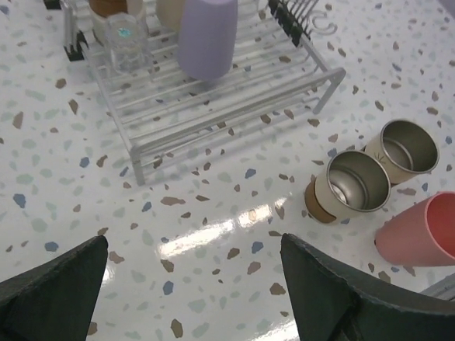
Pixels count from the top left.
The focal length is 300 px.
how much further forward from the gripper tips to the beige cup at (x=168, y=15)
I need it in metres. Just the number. 0.385
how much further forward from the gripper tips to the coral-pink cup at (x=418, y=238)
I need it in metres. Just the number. 0.093
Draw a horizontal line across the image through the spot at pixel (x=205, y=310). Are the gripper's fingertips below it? nope
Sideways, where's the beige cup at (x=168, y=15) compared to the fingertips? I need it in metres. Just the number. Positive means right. -0.050
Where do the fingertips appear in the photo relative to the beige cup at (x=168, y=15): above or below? below
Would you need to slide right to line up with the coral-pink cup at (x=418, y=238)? yep
